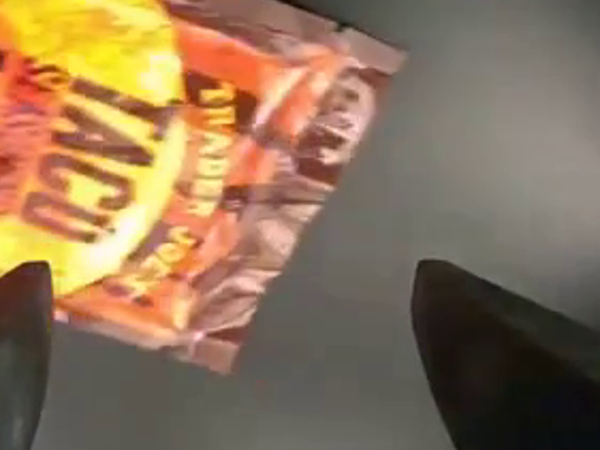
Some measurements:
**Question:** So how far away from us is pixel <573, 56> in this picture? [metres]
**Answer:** Looks like 0.150 metres.

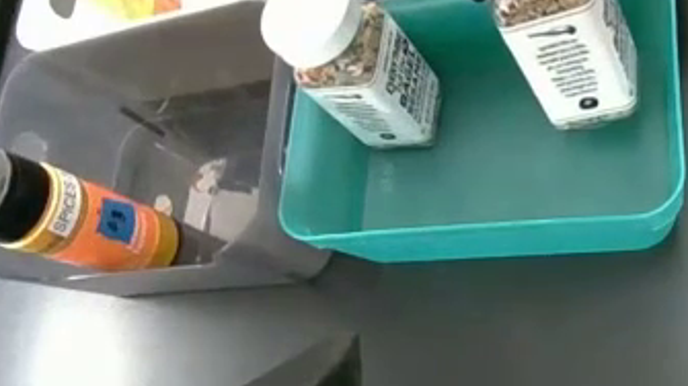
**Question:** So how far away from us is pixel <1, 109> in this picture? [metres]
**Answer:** Looks like 0.444 metres.

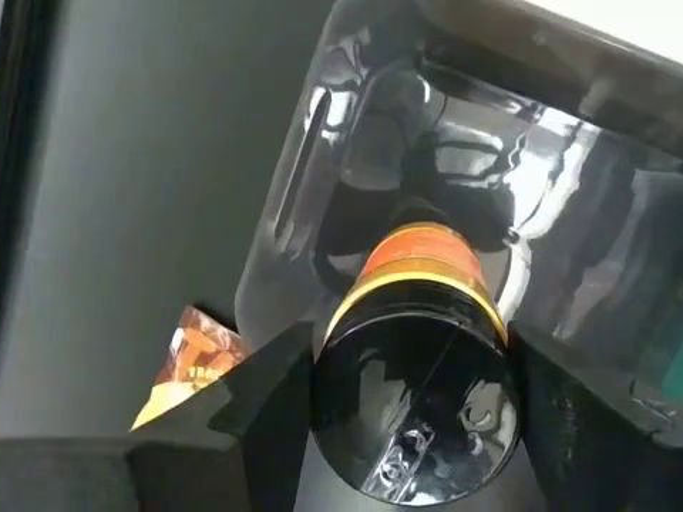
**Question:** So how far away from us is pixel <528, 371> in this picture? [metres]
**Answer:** Looks like 0.089 metres.

